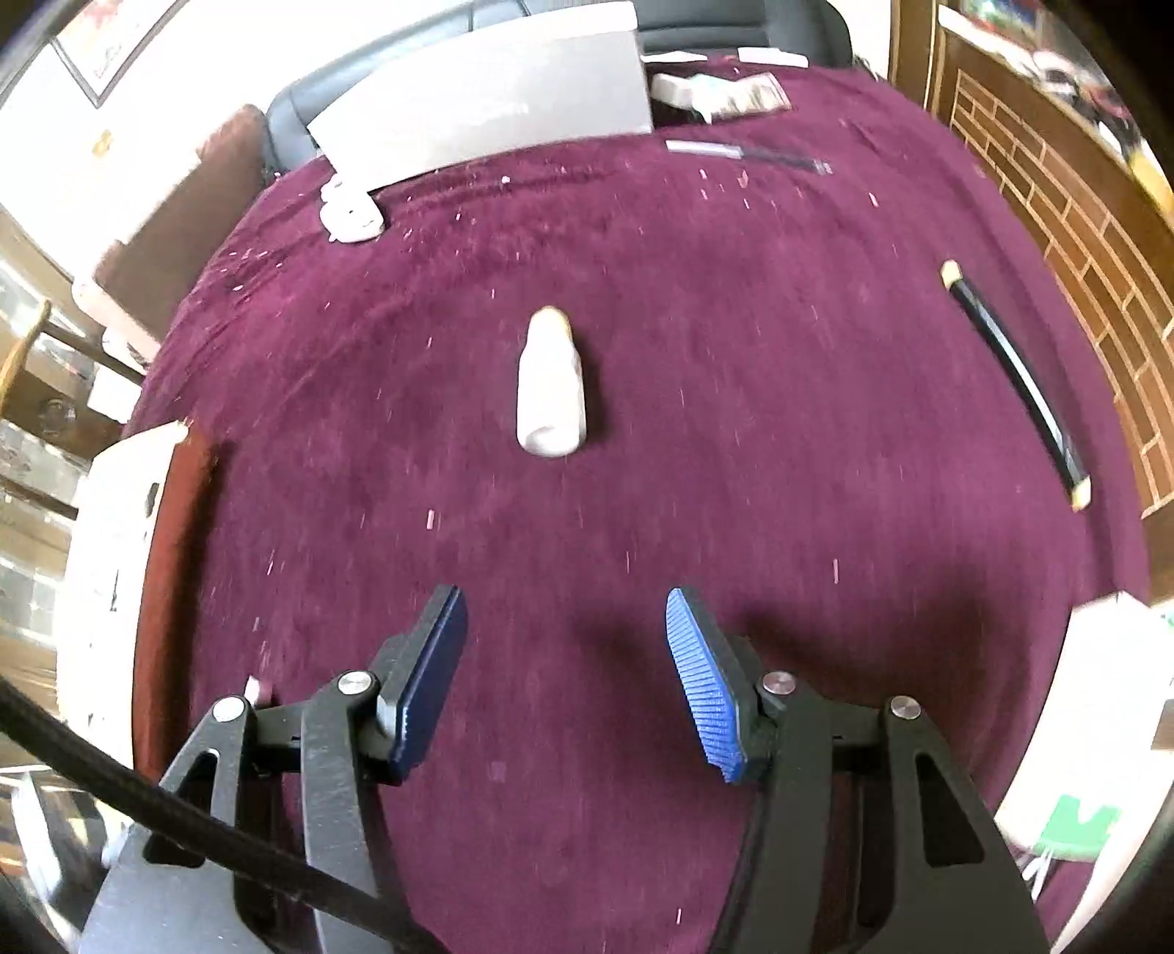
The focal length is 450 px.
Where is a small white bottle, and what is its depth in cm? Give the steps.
Position in the image: (552, 415)
Edge pixels: (518, 383), (581, 380)
Size in the image = √((581 - 518)² + (383 - 380)²) = 63 px
True size ≈ 2.6 cm
Distance from the camera = focal length · true size / size in the image = 450 · 2.6 / 63 = 18.6 cm
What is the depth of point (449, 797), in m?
0.15
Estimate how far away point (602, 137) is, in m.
0.28
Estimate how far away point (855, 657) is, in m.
0.13
